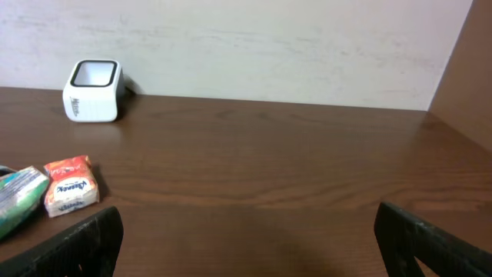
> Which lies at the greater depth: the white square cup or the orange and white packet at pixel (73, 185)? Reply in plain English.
The more distant is the white square cup.
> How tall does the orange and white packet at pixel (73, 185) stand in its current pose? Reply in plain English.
It stands 3.6cm high.
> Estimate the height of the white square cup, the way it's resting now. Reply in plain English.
I'd say 8.7cm.
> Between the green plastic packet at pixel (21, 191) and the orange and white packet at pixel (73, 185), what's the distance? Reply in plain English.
Around 4.4cm.
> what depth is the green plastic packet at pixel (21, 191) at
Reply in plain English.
The camera is 25.4cm from the green plastic packet at pixel (21, 191).
